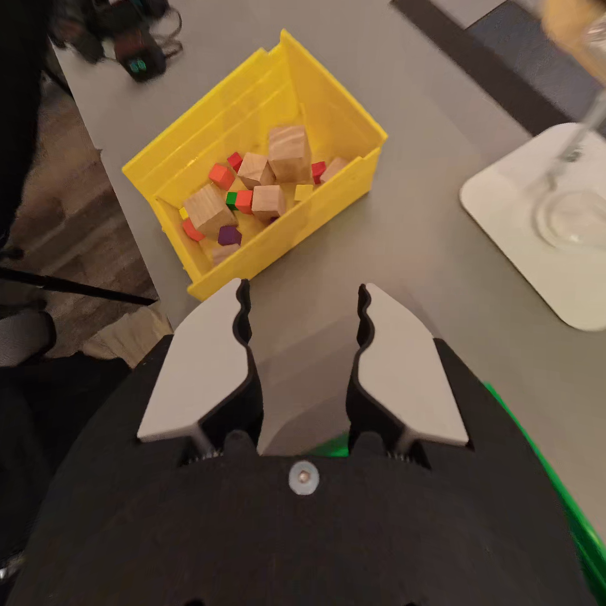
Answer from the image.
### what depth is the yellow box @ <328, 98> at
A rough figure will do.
Approx. 32 cm

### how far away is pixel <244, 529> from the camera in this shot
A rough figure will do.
Approx. 4 cm

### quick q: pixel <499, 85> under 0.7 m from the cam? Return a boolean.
True

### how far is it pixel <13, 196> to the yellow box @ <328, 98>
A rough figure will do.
Approx. 37 cm

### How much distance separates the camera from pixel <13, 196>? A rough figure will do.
Approx. 26 cm

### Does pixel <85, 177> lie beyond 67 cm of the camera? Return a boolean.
True

